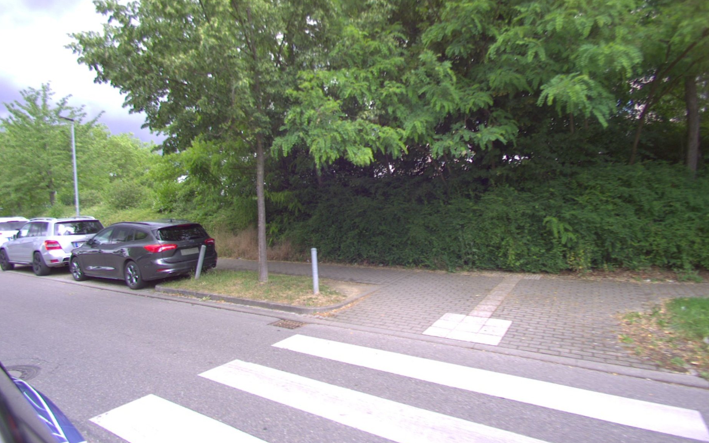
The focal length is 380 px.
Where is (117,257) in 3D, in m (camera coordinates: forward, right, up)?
(8.67, -5.41, -0.81)

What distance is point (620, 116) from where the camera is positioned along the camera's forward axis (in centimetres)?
934

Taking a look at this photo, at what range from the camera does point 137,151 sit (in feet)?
208

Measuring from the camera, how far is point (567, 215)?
761 cm

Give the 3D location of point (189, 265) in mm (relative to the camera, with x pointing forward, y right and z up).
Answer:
(8419, -3657, -945)

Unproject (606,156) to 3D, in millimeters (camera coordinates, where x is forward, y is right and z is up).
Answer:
(8982, 5894, 1477)

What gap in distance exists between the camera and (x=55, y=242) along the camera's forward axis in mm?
10757

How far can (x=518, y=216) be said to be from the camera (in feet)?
25.9

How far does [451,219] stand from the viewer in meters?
8.68

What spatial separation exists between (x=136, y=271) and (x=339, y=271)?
4422 mm

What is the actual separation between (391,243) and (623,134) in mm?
6069

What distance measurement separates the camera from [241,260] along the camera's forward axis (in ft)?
38.4

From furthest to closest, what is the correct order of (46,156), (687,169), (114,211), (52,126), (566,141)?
(52,126) > (46,156) > (114,211) > (566,141) > (687,169)

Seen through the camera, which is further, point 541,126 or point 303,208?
point 303,208

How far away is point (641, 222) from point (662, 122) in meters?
6.80

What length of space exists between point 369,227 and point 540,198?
13.2ft

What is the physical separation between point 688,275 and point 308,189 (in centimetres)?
890

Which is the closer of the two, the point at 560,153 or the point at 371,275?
the point at 371,275

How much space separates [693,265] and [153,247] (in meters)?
10.3

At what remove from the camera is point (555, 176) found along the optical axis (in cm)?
874

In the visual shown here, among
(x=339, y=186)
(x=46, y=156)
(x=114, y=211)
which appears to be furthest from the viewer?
(x=46, y=156)

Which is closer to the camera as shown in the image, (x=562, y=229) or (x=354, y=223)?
(x=562, y=229)

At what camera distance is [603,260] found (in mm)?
7660
